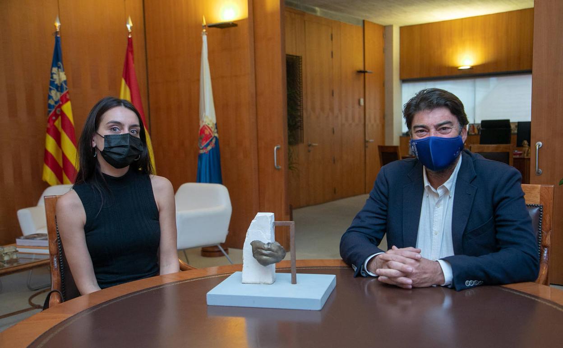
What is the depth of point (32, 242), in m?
3.201
